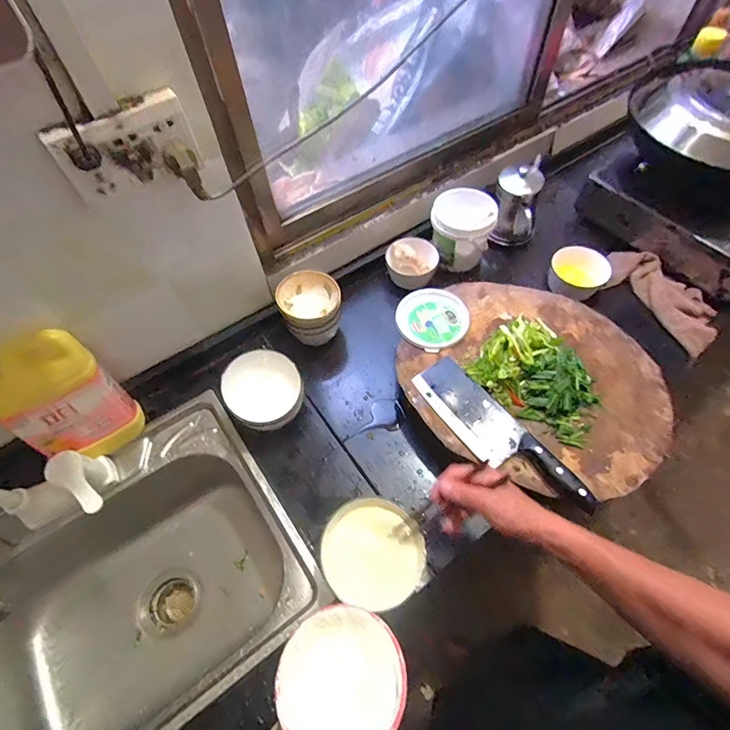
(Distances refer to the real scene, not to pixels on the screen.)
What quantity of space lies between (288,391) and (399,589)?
0.33 m

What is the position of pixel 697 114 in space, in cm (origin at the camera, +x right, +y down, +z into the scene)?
(54.8, -41.3, 65.9)

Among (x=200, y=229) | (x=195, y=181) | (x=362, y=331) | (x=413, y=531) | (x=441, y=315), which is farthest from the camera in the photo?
(x=362, y=331)

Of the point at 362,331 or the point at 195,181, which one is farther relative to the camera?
the point at 362,331

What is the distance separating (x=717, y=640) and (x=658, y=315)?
2.016 feet

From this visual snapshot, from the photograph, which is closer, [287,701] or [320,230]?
[287,701]

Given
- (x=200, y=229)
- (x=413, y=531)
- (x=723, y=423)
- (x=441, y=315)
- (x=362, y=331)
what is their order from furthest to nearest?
1. (x=723, y=423)
2. (x=362, y=331)
3. (x=441, y=315)
4. (x=200, y=229)
5. (x=413, y=531)

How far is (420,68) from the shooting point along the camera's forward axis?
35.96 inches

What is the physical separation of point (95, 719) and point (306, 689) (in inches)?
19.75

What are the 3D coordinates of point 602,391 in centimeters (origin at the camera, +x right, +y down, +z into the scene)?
(37.0, 4.1, 62.2)

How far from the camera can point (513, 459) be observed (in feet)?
1.86

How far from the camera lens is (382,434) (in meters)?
0.68

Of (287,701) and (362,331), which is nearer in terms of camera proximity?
(287,701)

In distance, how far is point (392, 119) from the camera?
0.97 metres

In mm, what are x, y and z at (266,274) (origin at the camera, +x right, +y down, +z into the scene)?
(-176, -162, 717)

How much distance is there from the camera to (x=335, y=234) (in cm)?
78.1

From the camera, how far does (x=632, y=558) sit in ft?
1.29

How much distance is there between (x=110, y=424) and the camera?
0.62 metres

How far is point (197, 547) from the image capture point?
2.499 feet

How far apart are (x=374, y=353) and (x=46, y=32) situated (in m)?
0.58

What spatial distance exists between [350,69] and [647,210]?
0.78m

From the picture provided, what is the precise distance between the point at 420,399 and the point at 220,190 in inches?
16.70

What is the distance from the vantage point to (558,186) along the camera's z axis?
95.7 centimetres
